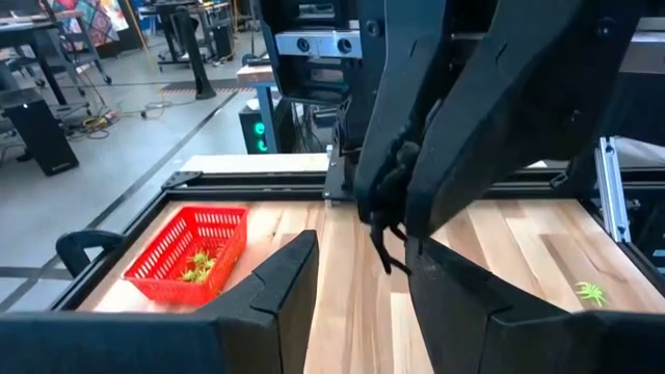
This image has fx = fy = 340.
Suppose a lens blur is added that grows stronger with distance from the camera. Which of the green spider at pixel x=590, y=293 or the black spider-like Halloween decoration at pixel x=387, y=213 would be less blurred?
the black spider-like Halloween decoration
If a bug swapped left and right in a detector, which object would it wrongly call the left one, the green spider at pixel x=590, y=293 or the black spider-like Halloween decoration at pixel x=387, y=213?
the green spider
If the camera image is displayed rotated a half-turn, which side, right or left, would the green spider at pixel x=590, y=293 be on relative to the black spider-like Halloween decoration at pixel x=387, y=213?
left
Which fits the blank to make this false, closer to or farther from: 'the green spider at pixel x=590, y=293 is ___ the camera than the black spider-like Halloween decoration at pixel x=387, y=213'?
closer to
